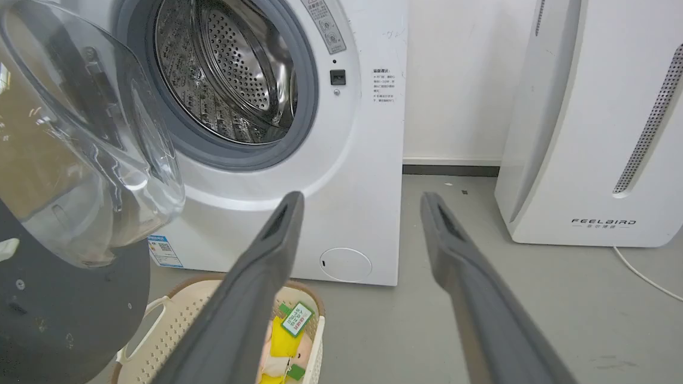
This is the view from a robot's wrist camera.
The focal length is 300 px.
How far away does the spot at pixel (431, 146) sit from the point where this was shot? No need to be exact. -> Roughly 97 cm
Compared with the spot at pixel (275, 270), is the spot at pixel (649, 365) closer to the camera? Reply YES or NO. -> NO
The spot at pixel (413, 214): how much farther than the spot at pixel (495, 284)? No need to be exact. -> Roughly 81 cm
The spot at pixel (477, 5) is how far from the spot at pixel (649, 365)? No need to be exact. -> Roughly 86 cm
